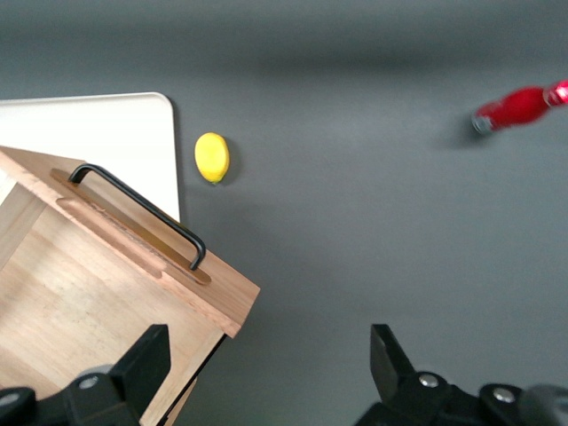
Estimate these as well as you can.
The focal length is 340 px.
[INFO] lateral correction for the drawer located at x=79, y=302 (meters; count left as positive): 0.214
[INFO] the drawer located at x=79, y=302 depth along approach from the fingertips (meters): 0.199
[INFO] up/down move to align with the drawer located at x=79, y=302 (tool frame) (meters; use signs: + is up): -0.068
